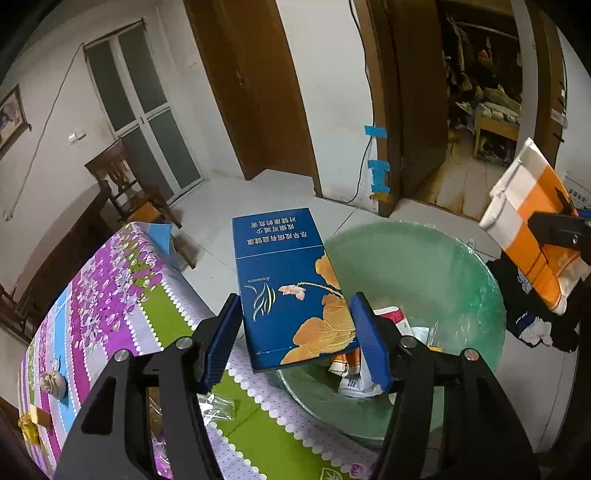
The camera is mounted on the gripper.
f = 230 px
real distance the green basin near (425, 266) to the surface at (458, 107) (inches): 115.8
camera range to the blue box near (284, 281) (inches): 4.8
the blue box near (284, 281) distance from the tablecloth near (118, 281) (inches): 13.5
